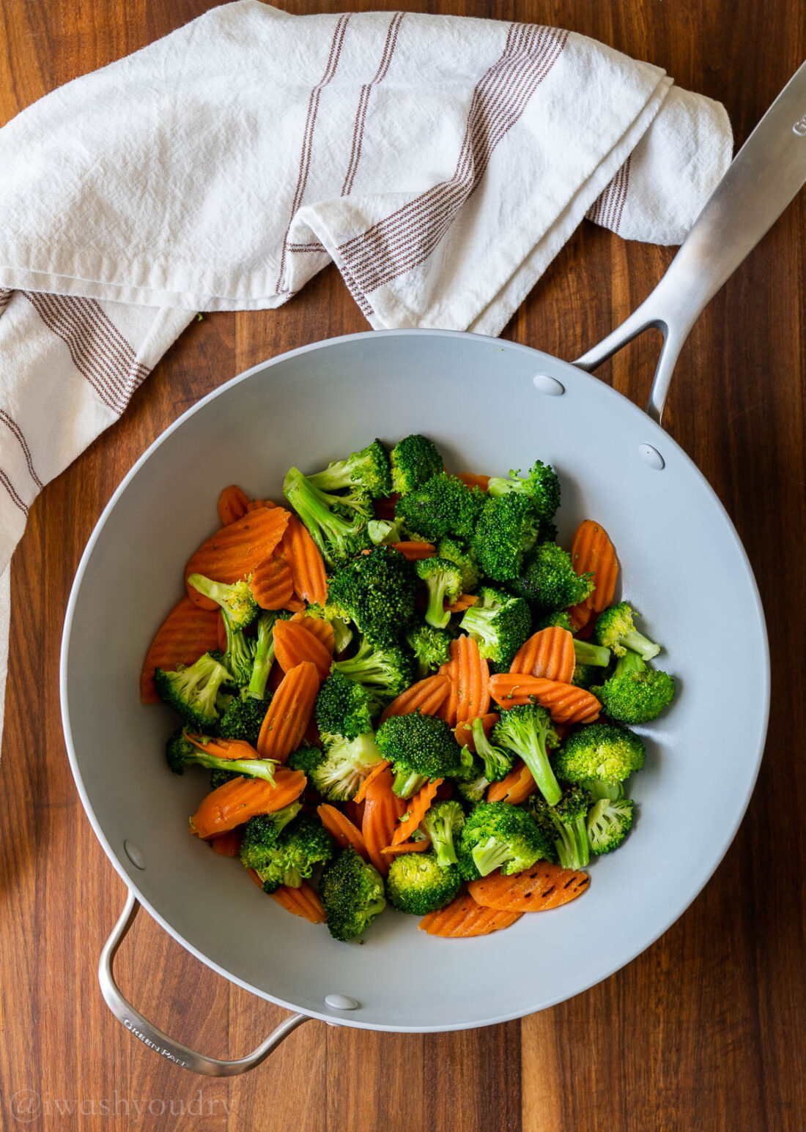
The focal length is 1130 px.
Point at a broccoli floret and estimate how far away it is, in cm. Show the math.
Pixel: (212, 762)
Opposite edges: (165, 750), (273, 775)
Apparent size = √((273 - 165)² + (775 - 750)²) = 111 px
Real size ≈ 4.9 cm
Distance = focal length · real size / apparent size = 1130 · 4.9 / 111 = 49.9 cm
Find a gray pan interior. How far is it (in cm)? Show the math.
Pixel: (475, 438)
Opposite edges: (67, 727), (758, 613)
Apparent size = √((758 - 67)² + (727 - 613)²) = 700 px
Real size ≈ 30.5 cm
Distance = focal length · real size / apparent size = 1130 · 30.5 / 700 = 49.2 cm
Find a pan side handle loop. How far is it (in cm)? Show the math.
Pixel: (155, 1032)
Opposite edges: (99, 962), (248, 1069)
Apparent size = √((248 - 99)² + (1069 - 962)²) = 183 px
Real size ≈ 7.5 cm
Distance = focal length · real size / apparent size = 1130 · 7.5 / 183 = 46.3 cm
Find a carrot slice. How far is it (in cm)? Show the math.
Pixel: (530, 889)
Opposite edges: (471, 895), (590, 882)
Apparent size = √((590 - 471)² + (895 - 882)²) = 120 px
Real size ≈ 5.3 cm
Distance = focal length · real size / apparent size = 1130 · 5.3 / 120 = 49.9 cm
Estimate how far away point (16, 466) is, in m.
0.52
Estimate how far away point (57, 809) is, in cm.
53.6
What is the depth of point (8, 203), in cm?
50.4
